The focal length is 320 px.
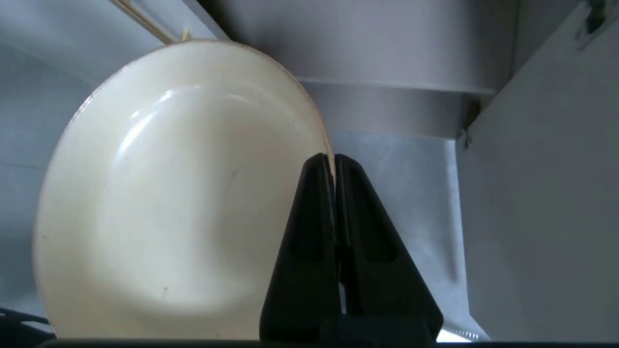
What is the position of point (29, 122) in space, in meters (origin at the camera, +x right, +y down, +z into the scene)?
(-0.539, -0.099, 0.603)

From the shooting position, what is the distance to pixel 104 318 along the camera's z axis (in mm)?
154

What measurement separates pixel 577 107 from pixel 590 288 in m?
0.152

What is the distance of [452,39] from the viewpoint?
0.510m

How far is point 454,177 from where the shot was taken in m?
0.846

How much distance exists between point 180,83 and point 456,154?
69.2 cm

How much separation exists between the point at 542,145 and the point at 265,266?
326mm

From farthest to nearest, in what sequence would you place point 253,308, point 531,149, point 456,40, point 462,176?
point 462,176 → point 456,40 → point 531,149 → point 253,308

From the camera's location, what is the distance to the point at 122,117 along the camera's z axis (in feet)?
0.575

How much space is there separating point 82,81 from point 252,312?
2.091 feet

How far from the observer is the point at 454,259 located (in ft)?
2.692

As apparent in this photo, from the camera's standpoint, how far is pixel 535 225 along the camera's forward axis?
354 millimetres

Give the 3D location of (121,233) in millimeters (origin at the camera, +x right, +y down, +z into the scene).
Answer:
(-103, 33, 172)

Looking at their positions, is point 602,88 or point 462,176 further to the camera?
point 462,176

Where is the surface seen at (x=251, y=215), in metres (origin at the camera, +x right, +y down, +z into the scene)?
(-0.031, 0.022, 0.169)

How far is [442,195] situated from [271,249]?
78.3 cm

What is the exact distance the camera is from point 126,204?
0.577 ft

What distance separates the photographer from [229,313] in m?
0.159

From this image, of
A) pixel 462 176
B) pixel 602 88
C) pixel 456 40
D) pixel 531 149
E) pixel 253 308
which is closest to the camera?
pixel 253 308

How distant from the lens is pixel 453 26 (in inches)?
20.18

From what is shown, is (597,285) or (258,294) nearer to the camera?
(258,294)

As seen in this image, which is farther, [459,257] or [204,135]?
[459,257]

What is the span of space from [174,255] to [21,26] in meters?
0.421
